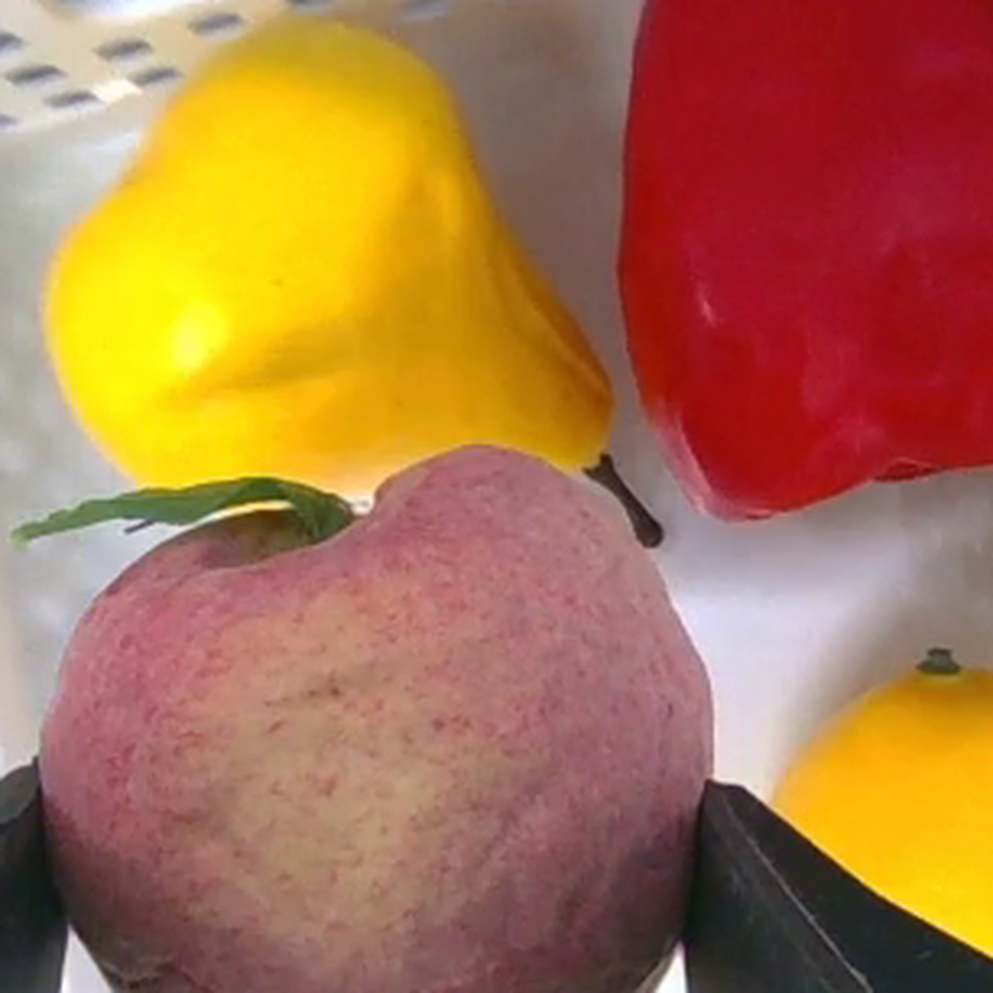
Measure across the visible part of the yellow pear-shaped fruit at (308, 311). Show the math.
Real span ≈ 6.7 cm
Opposite edges: (89, 433), (495, 208)
Apparent span = √((495 − 89)² + (433 − 208)²) = 464 px
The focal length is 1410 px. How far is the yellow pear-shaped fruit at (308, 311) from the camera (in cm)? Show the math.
Distance from the camera = focal length × real span / apparent span = 1410 × 6.7 / 464 = 20.4 cm
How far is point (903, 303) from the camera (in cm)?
17.7
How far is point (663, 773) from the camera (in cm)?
12.7
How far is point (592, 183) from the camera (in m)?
0.243
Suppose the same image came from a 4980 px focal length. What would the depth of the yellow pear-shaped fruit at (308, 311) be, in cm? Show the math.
Distance from the camera = focal length × real span / apparent span = 4980 × 6.7 / 464 = 71.9 cm
